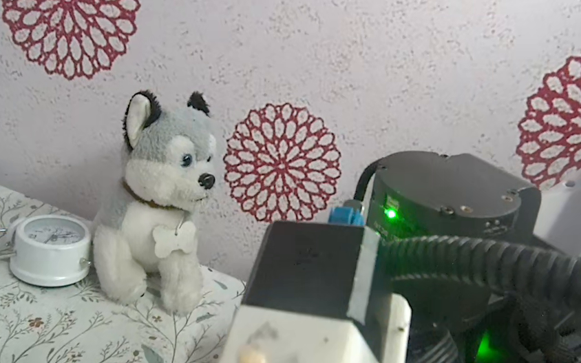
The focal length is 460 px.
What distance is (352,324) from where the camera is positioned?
92mm

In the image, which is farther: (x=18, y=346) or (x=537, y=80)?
(x=537, y=80)

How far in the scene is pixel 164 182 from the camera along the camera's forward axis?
1.659 feet

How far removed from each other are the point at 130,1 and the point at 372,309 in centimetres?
64.0

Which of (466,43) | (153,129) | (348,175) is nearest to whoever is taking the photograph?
(153,129)

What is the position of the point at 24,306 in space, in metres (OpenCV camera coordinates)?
(-0.266, 0.116, 0.446)

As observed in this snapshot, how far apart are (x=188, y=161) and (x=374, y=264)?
0.421m

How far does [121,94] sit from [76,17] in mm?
117

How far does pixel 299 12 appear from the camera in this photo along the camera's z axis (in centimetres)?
61.7

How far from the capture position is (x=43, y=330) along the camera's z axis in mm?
431

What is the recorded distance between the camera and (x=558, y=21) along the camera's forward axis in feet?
1.953

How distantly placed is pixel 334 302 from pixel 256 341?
18mm

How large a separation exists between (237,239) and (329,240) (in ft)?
1.991

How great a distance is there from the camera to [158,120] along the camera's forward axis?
497 millimetres

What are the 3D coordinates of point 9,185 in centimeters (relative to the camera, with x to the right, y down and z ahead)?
(-44.8, 0.6, 71.0)

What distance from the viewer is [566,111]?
62.0 centimetres

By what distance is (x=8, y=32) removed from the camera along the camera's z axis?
0.657 m

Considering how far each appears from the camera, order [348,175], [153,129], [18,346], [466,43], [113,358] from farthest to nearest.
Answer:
[348,175], [466,43], [153,129], [113,358], [18,346]

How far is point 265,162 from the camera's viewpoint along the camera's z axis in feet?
2.205

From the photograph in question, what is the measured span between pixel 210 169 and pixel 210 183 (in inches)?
0.60

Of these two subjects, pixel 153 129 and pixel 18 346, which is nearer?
pixel 18 346

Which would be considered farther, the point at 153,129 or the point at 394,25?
the point at 394,25

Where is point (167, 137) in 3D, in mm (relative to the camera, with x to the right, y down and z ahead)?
(-136, -44, 493)
